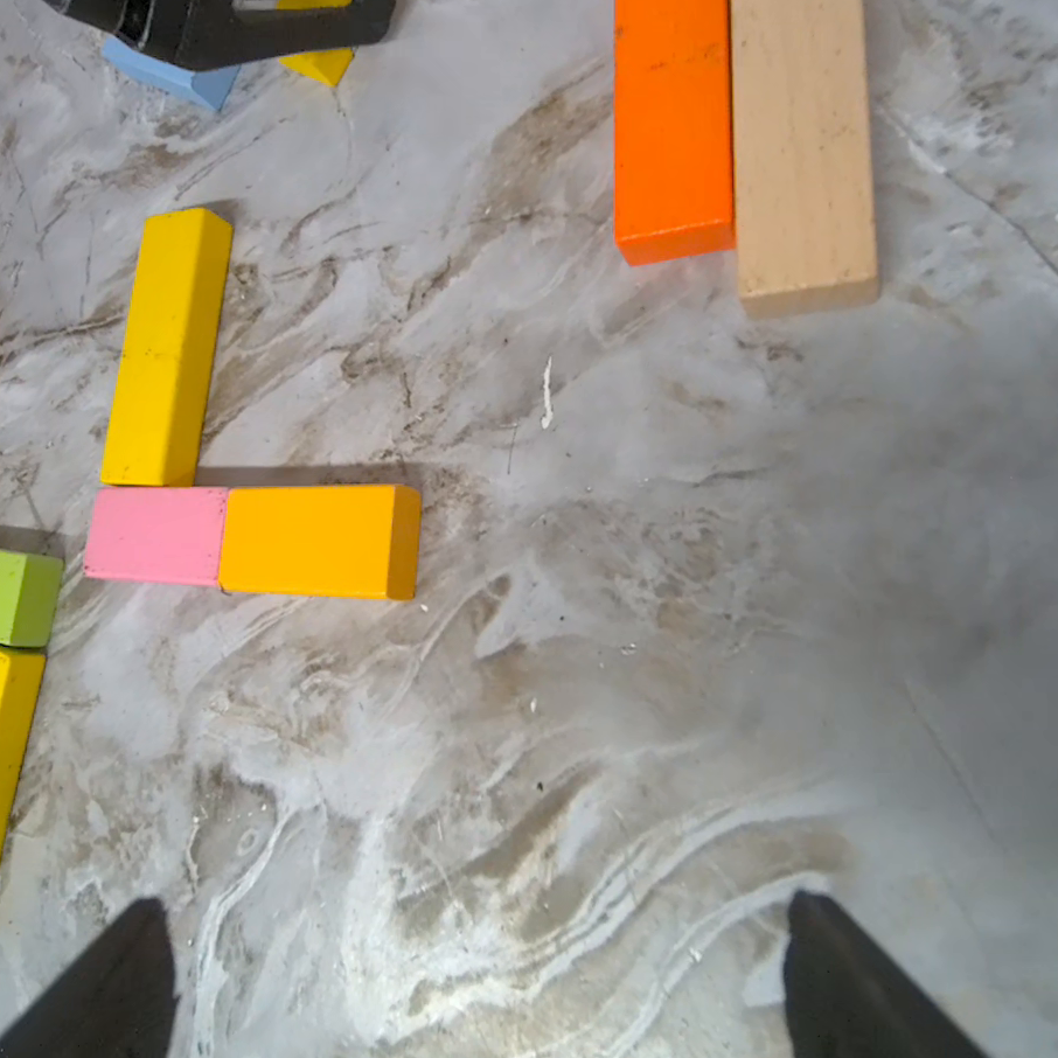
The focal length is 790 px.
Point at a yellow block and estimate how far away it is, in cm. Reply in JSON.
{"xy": [152, 445], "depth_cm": 25.7}
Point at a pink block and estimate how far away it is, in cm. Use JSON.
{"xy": [152, 542], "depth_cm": 24.8}
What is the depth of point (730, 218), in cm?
18.7
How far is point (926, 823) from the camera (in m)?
0.160
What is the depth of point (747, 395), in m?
0.191
